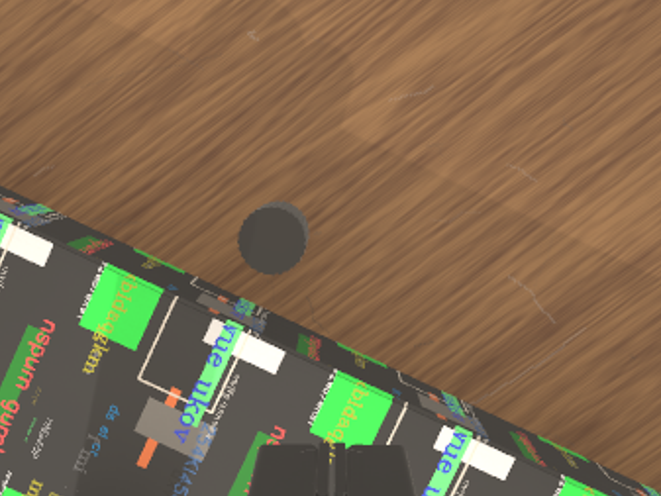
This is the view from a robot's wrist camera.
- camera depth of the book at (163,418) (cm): 17
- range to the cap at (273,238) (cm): 17
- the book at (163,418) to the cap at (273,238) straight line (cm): 5
